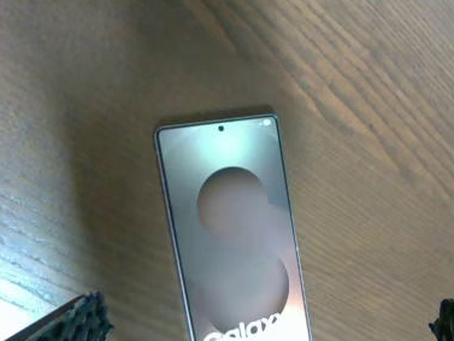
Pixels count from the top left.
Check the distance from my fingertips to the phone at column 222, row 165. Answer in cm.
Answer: The gap is 14.5 cm.
